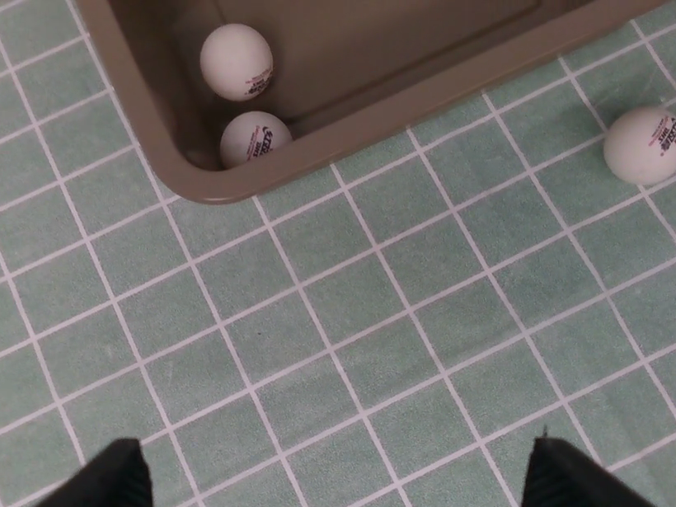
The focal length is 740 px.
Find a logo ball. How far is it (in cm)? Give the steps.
Position in the image: (645, 144)
Opposite edges: (625, 114), (665, 178)
Apparent span = √((665 − 625)² + (178 − 114)²) = 75 px
Actual span ≈ 3.9 cm
Depth = focal length × actual span / apparent span = 740 × 3.9 / 75 = 38.5 cm
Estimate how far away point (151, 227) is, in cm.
42.4
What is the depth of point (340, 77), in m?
0.43
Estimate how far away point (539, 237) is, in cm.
40.8
